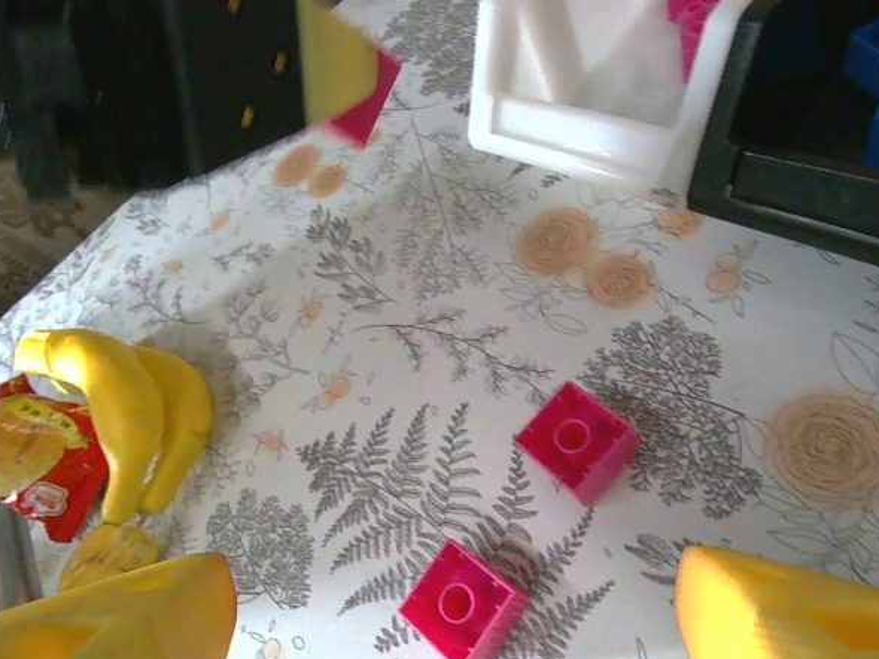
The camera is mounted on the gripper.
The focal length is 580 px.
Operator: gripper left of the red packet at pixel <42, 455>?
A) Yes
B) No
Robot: B)
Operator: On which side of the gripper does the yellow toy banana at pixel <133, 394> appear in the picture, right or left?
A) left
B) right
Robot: A)
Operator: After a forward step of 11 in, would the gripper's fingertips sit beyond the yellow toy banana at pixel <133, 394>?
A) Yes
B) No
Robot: A)
